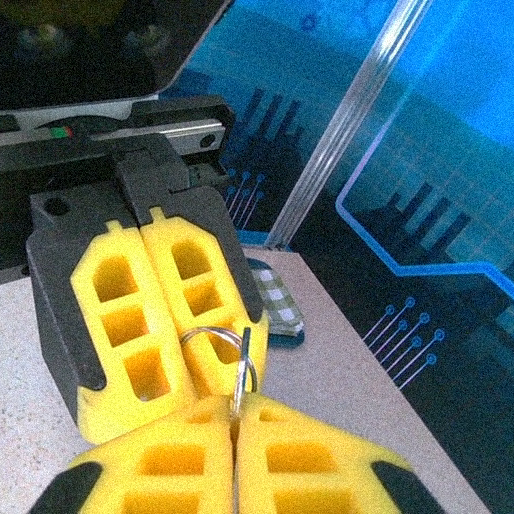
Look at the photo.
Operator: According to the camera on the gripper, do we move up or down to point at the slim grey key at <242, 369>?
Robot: up
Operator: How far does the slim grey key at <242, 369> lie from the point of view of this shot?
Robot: 9 cm
